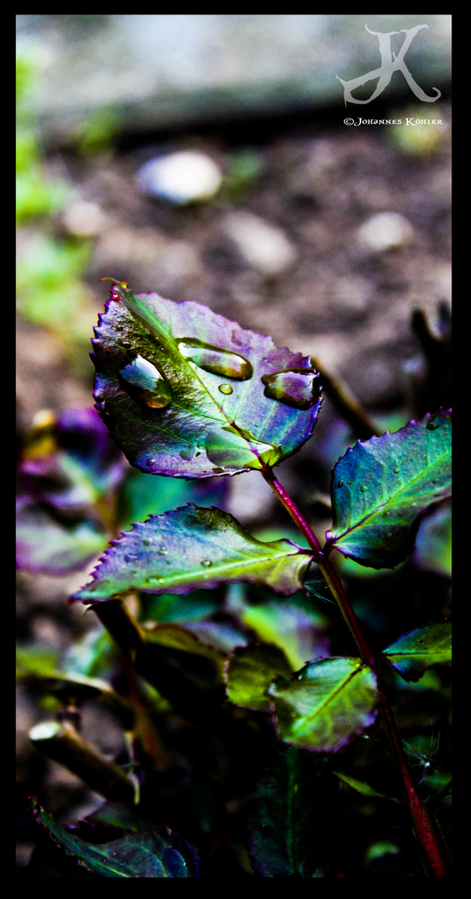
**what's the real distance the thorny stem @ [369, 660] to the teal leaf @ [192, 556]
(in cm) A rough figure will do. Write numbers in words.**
four centimetres

